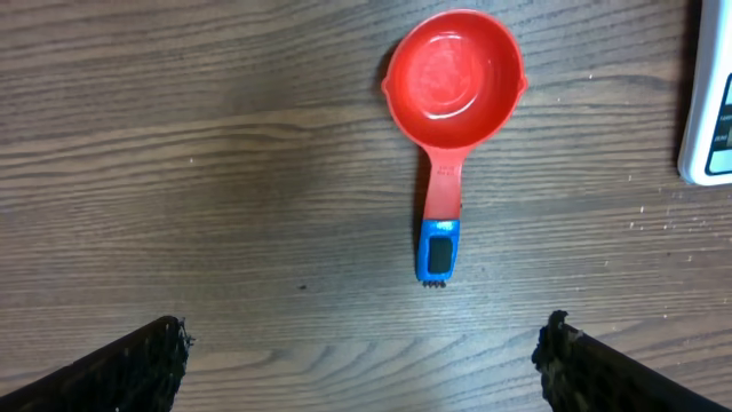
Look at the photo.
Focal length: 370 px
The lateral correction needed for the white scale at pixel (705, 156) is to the right.
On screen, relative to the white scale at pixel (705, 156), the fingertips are lower.
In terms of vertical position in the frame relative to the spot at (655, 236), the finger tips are further down.
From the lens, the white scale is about 19.4 centimeters away.
